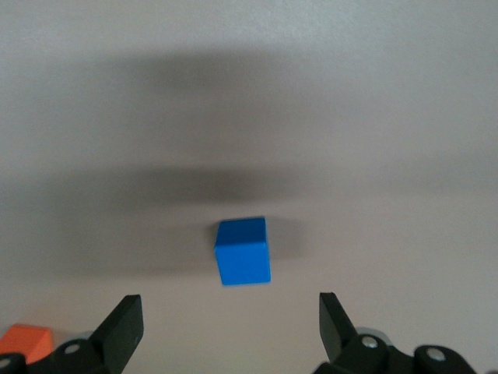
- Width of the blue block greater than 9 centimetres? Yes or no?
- no
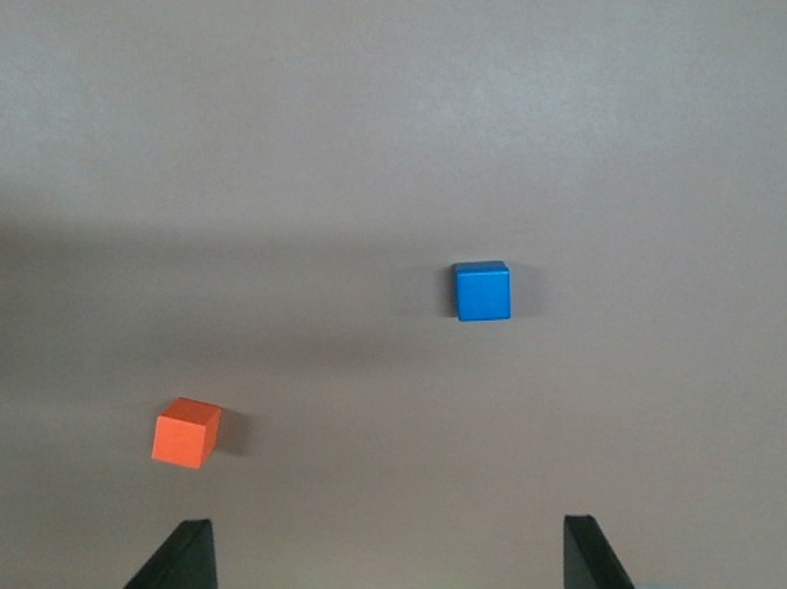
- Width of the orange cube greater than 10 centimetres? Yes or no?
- no
